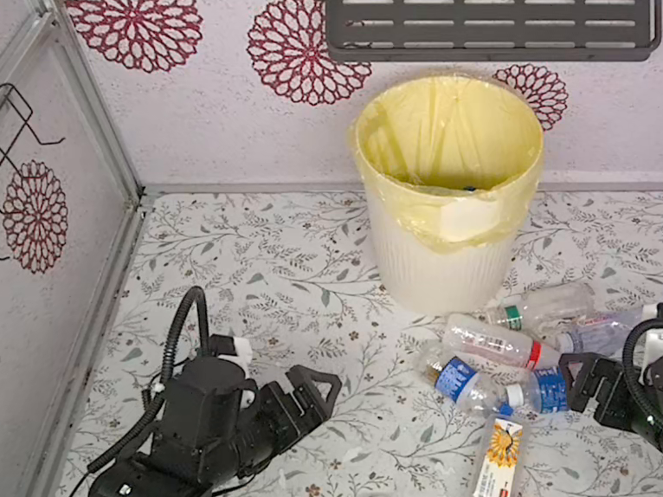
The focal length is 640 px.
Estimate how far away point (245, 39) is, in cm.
103.9
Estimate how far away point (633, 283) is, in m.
1.098
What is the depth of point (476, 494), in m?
0.811
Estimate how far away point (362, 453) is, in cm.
90.6
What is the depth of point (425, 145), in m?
1.058
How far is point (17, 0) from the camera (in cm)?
92.7
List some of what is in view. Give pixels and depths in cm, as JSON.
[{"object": "white red-cap bottle", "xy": [497, 338], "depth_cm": 96.0}, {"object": "yellow plastic bin liner", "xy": [451, 160], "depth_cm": 107.9}, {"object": "clear green-cap bottle", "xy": [564, 300], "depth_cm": 107.5}]
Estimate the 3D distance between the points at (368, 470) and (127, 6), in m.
0.784
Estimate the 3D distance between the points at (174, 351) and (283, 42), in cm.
64.1
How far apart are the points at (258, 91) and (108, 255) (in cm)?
42.0
